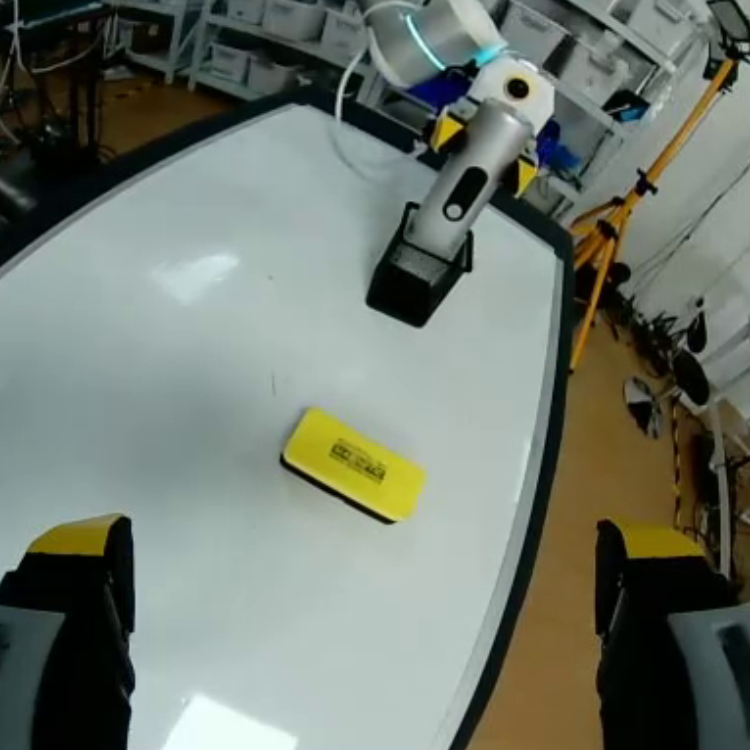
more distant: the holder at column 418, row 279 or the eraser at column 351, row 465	The holder
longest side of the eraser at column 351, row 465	111 millimeters
